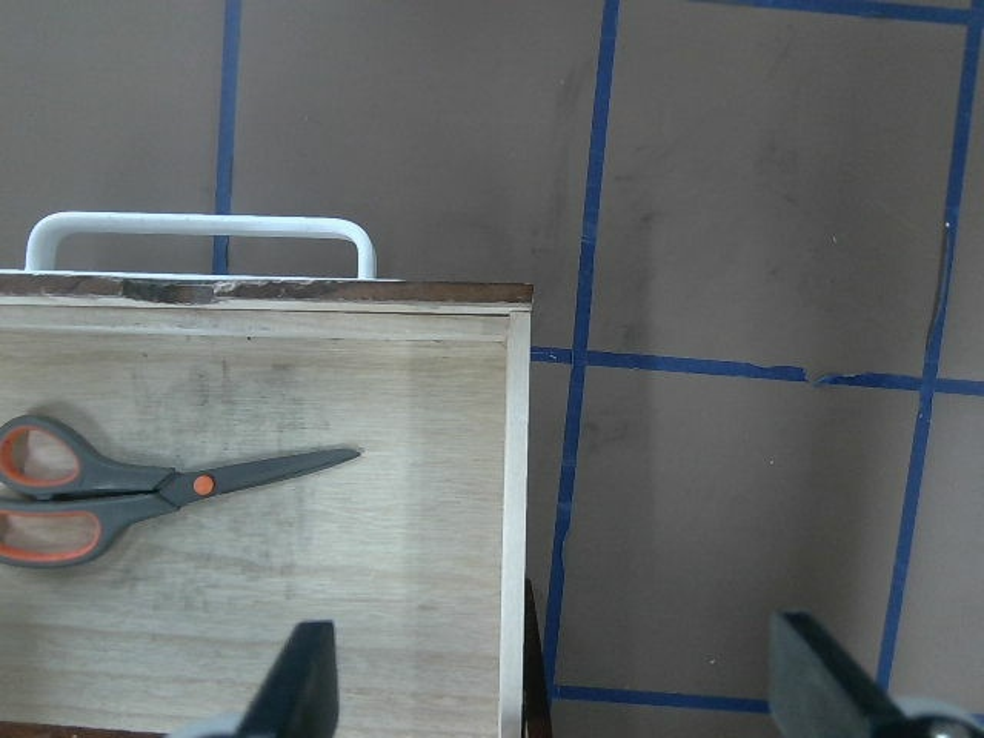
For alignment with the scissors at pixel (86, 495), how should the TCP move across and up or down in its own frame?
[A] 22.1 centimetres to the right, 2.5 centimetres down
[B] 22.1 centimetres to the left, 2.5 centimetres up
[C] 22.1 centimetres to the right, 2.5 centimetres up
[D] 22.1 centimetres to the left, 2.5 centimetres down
D
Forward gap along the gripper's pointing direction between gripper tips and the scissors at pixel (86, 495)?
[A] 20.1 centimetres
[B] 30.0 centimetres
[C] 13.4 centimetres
A
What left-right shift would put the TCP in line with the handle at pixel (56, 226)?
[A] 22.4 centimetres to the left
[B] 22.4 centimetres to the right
A
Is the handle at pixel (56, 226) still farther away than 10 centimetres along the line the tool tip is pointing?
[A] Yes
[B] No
A
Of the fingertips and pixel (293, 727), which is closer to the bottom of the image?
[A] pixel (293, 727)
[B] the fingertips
A
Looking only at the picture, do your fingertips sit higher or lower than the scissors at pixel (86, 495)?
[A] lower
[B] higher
A
